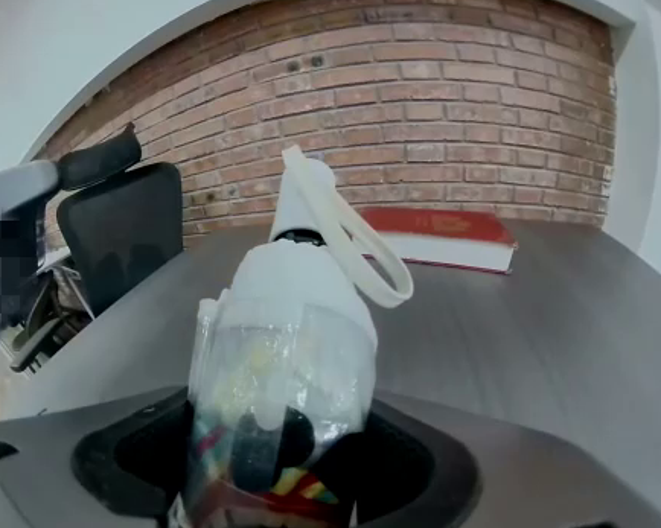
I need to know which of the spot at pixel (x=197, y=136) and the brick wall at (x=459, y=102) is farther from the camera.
It's the spot at pixel (x=197, y=136).
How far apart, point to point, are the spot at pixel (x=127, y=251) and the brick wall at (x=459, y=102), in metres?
Around 1.17 m.
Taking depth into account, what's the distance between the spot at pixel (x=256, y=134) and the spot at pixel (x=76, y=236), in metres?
approx 0.78 m
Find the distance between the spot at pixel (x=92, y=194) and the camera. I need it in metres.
About 0.53 m.
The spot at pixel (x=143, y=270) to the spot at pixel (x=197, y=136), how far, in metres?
It comes to 0.53 m.
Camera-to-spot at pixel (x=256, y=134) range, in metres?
That's 0.69 m.
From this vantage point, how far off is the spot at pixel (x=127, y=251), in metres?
That's 0.61 m.
